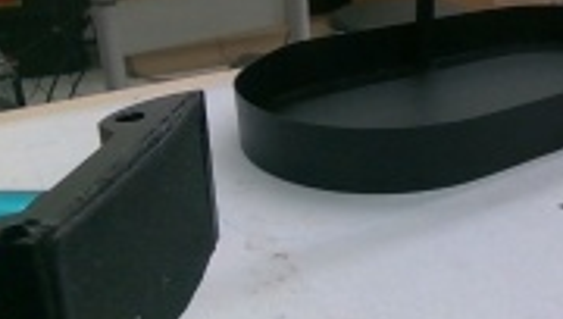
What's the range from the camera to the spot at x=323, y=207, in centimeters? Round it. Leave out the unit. 29
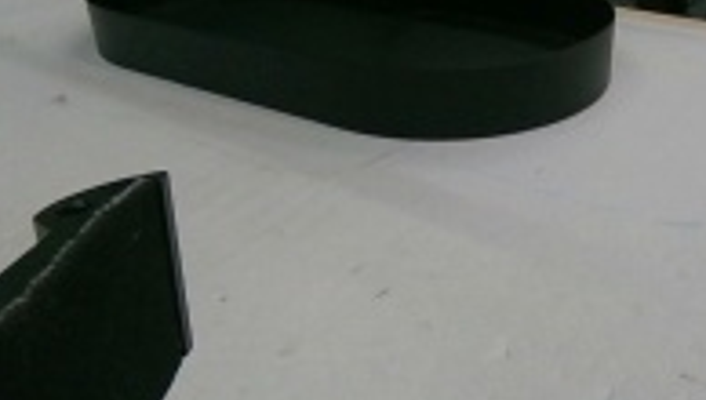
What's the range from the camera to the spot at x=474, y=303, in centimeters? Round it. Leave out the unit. 21
